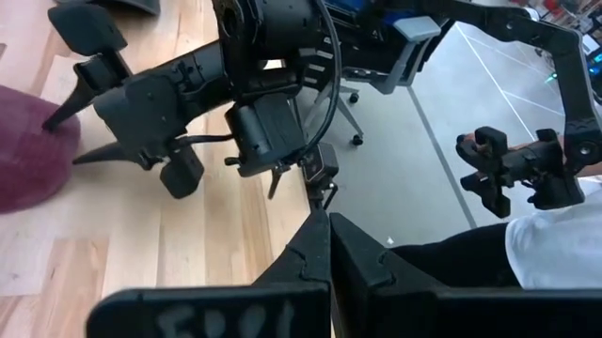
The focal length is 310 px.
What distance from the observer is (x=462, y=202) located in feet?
6.61

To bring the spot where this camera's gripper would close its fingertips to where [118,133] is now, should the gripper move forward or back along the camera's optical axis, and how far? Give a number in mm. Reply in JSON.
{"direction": "forward", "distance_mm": 126}

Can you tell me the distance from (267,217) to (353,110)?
5.676ft

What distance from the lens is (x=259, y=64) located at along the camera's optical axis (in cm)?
24.8

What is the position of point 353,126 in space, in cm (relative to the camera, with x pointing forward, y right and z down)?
(182.7, 29.6, -27.3)

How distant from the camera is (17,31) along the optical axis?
1.195ft

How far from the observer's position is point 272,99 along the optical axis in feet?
0.88

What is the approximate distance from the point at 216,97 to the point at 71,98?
12.9 centimetres

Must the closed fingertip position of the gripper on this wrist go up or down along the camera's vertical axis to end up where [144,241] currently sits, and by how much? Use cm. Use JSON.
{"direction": "down", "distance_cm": 5.2}

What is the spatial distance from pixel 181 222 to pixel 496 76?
4291 mm

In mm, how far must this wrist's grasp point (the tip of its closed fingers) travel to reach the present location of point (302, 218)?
300

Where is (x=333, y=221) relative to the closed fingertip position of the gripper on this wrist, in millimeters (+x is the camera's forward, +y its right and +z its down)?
(-14, -1, -4)

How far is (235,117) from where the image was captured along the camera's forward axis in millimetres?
272

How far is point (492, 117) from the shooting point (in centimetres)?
295.6

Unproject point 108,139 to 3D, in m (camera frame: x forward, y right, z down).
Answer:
(0.346, -0.223, -0.037)

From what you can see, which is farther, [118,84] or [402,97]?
[402,97]

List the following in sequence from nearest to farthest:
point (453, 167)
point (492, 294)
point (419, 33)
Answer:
point (492, 294)
point (419, 33)
point (453, 167)

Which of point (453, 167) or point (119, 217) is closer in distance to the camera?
point (119, 217)

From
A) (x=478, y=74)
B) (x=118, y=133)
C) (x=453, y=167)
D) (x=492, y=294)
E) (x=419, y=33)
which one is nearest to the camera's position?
(x=492, y=294)

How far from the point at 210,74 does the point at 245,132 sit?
6.1 centimetres

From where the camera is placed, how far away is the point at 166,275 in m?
0.30

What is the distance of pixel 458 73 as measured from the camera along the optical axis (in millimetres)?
3160

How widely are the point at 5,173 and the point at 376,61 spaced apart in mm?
1283

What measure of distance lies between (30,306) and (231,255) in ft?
0.56

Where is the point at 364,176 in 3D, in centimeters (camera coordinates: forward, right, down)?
(173.9, 34.6, 2.4)

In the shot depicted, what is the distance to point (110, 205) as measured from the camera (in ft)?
1.02

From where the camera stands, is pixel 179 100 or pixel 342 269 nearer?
pixel 342 269
